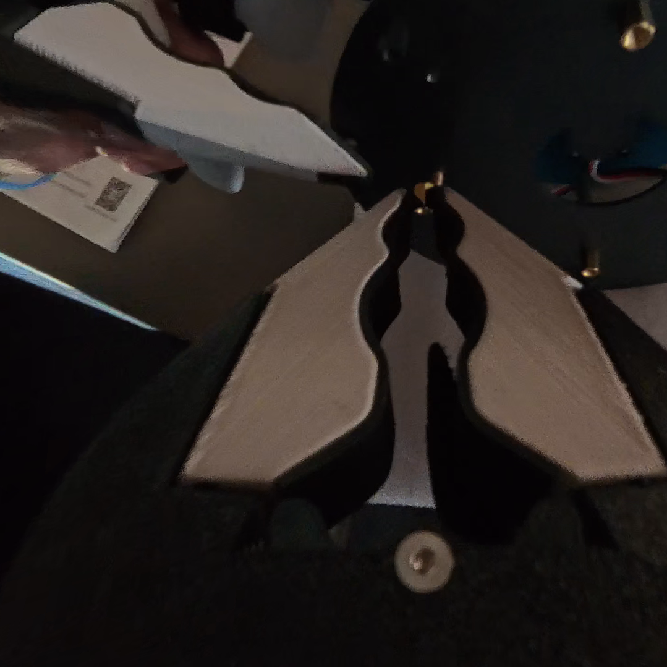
<question>At what distance from the camera does the spot at x=64, y=204 appear?</question>
<answer>0.349 meters</answer>
<question>Let me know whether the spot at x=643, y=217 is farther from the camera than 0.3 meters.</question>
<answer>No</answer>
<question>What is the distance between the spot at x=643, y=217 and the spot at x=118, y=332, measured point to point?</question>
<answer>0.238 meters</answer>
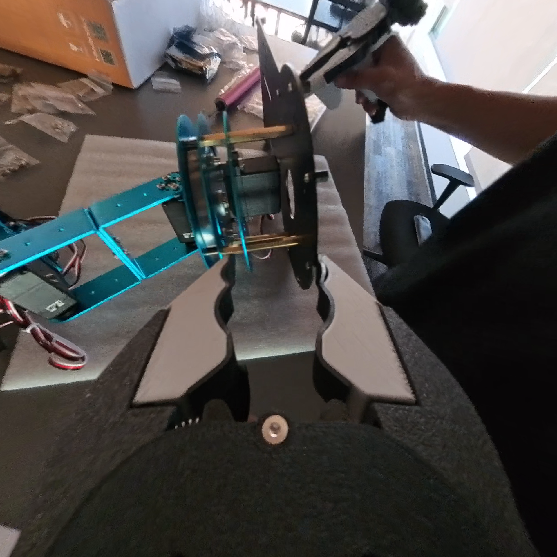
<question>At what distance from the camera does the spot at x=350, y=2 appear?</question>
<answer>1.523 meters</answer>
<question>Let me know whether the spot at x=162, y=152 is farther from the camera than 0.7 meters.</question>
<answer>No</answer>
<question>What is the distance between the spot at x=350, y=2 and the spot at x=124, y=150, measured point to point?</question>
<answer>2.163 meters</answer>
